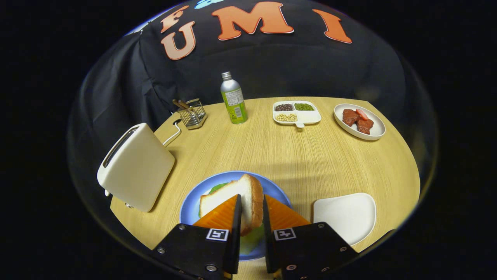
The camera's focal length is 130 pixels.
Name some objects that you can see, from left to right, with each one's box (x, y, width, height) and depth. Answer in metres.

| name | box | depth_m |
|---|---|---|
| metal wire basket | [177, 98, 30, 32] | 0.459 |
| blue plate | [180, 171, 111, 90] | 0.191 |
| green bottle | [221, 72, 27, 52] | 0.353 |
| white divided tray | [273, 101, 48, 27] | 0.385 |

